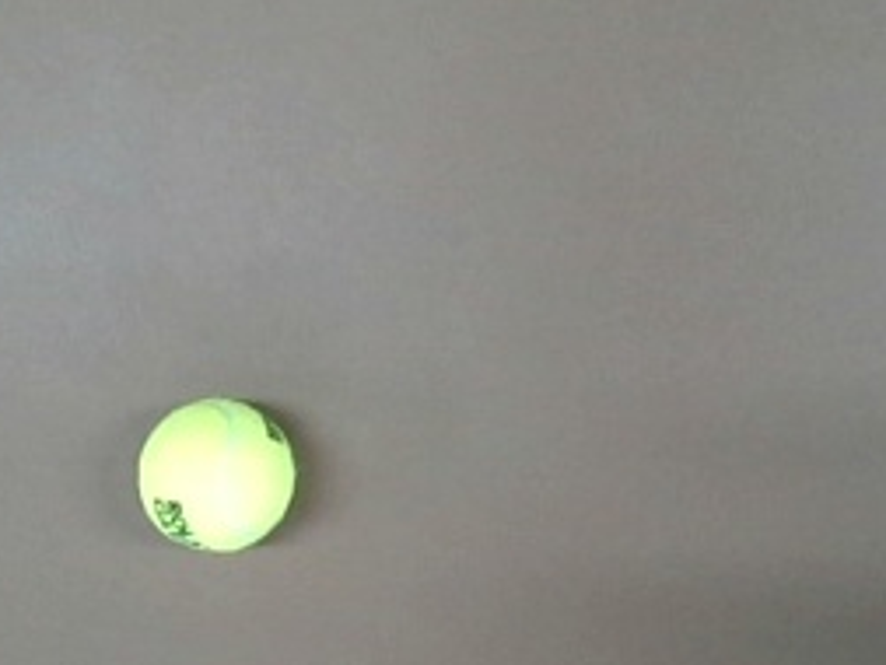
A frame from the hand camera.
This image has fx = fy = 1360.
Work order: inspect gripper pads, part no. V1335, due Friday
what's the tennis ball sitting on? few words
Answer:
a plain grey surface
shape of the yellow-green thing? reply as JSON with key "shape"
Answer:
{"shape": "sphere"}
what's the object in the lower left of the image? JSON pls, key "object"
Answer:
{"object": "tennis ball"}
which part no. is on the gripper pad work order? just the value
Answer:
V1335
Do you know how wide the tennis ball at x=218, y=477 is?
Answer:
7.0 cm, roughly.
